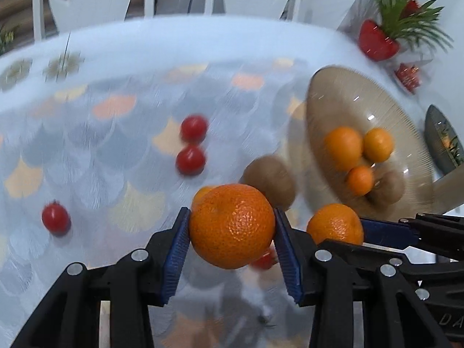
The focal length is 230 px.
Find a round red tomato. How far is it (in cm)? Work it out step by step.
Position in the image: (191, 159)
Endpoints: (190, 145), (190, 175)
Span in pixels = 175 - 145 = 30 px
Physical span ~ 3.0 cm
Distance = focal length * physical span / span in pixels = 230 * 3.0 / 30 = 23.0 cm
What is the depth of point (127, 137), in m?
0.23
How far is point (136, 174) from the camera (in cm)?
21.5
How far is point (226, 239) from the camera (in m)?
0.10
